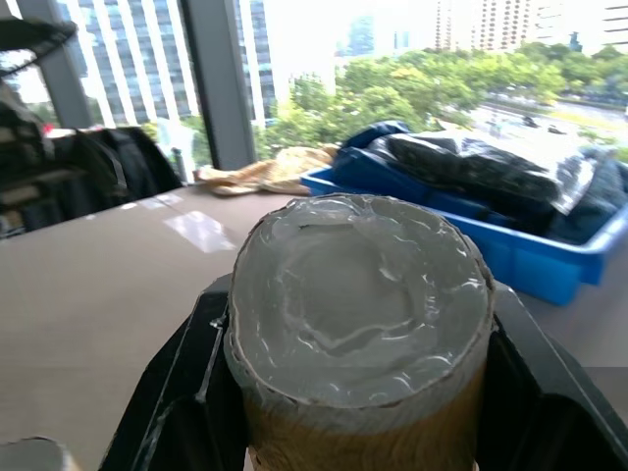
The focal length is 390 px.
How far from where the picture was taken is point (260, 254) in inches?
2.82

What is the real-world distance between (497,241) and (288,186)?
1.389ft

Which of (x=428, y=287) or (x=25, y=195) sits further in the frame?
(x=25, y=195)

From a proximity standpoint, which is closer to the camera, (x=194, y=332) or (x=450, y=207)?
(x=194, y=332)

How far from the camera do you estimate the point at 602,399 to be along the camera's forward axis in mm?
56

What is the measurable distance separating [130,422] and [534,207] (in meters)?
0.347

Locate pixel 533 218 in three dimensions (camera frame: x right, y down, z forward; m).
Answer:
(0.190, -0.015, 0.327)

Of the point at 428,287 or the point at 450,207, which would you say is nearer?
the point at 428,287

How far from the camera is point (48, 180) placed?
234mm

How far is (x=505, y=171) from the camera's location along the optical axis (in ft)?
1.105

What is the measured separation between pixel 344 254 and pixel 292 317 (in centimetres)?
1.5

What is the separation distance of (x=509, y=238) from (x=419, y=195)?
0.109 m

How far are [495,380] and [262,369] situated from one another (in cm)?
3.8

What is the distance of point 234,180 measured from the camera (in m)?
0.726

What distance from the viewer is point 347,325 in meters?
0.064

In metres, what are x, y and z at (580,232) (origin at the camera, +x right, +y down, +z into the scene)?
(0.220, -0.003, 0.311)

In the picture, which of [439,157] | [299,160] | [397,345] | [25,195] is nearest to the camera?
[397,345]

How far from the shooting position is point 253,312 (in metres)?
0.065

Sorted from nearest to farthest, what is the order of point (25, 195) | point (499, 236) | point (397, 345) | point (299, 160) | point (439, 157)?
point (397, 345), point (25, 195), point (499, 236), point (439, 157), point (299, 160)

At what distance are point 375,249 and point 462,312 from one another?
0.061 ft

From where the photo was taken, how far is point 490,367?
0.064 meters

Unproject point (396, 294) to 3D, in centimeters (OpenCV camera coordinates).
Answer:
(1.5, 1.0, 6.6)

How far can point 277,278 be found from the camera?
6.9cm
